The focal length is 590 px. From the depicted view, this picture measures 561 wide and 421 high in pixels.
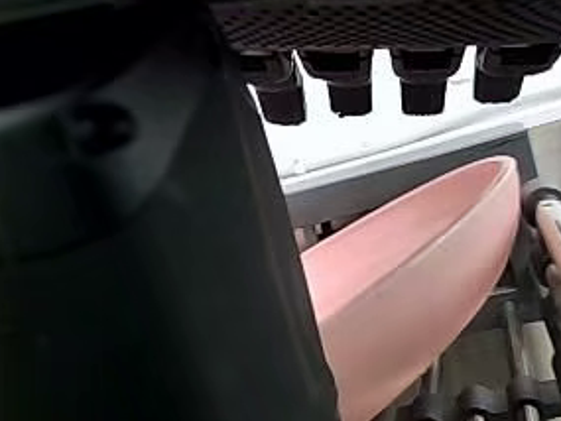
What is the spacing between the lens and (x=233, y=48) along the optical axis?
0.078 m

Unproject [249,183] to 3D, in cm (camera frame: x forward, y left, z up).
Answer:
(6.6, 0.3, 0.3)

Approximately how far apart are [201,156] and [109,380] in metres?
0.022

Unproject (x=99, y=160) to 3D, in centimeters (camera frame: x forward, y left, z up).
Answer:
(5.3, 1.5, 0.4)

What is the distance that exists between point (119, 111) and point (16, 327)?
0.020m

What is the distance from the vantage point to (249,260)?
6.5 centimetres

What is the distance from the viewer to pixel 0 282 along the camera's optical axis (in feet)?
0.176

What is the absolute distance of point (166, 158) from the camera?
56 millimetres

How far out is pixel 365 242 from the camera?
0.831 ft

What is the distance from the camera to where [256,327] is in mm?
65

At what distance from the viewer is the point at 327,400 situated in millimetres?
76

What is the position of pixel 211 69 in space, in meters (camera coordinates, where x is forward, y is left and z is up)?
(0.063, 0.007, 0.015)

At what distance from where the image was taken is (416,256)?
11.7cm

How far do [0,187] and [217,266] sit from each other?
20 mm

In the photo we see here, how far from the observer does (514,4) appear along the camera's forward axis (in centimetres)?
6.6

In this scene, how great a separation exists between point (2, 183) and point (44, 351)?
0.015 m
